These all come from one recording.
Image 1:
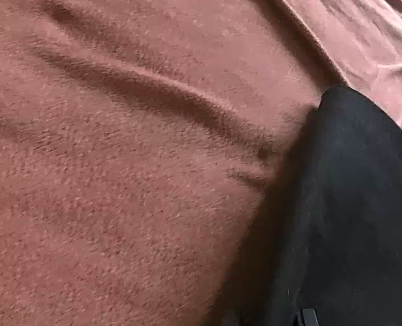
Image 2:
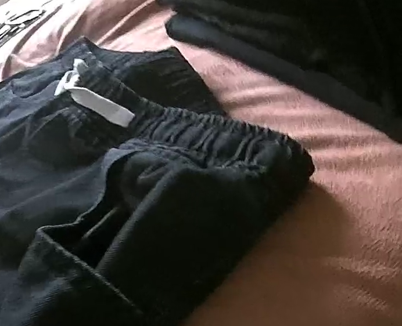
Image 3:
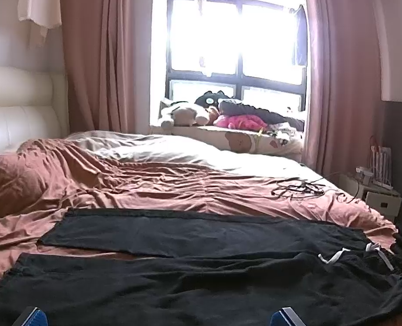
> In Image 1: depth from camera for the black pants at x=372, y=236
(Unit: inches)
7
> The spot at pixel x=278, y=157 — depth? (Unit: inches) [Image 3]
79
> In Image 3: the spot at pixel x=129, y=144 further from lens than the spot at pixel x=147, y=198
Yes.
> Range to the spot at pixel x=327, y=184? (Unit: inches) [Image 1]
6
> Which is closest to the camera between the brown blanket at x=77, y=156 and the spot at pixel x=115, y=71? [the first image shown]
brown blanket at x=77, y=156
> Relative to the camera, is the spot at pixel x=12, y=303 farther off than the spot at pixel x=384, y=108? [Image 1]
No.
